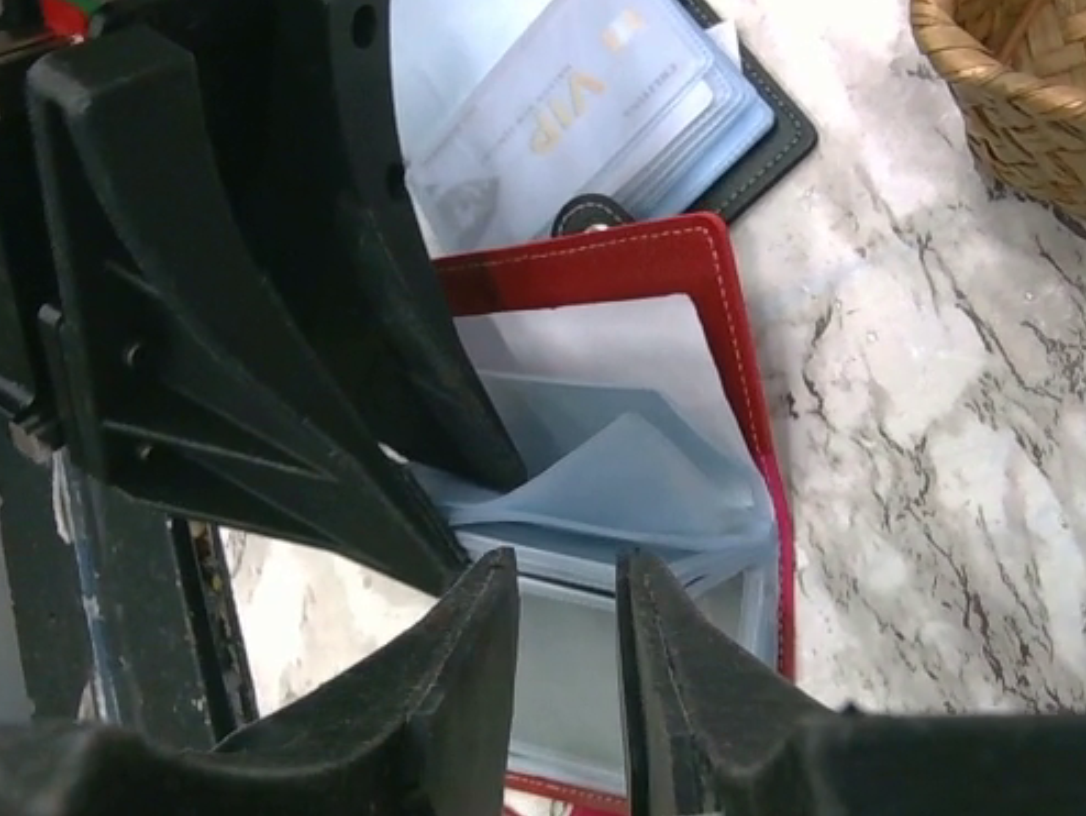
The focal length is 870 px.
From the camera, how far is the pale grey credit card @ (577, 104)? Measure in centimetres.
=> That's 24 cm.
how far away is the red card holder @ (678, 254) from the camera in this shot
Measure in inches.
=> Roughly 8 in.
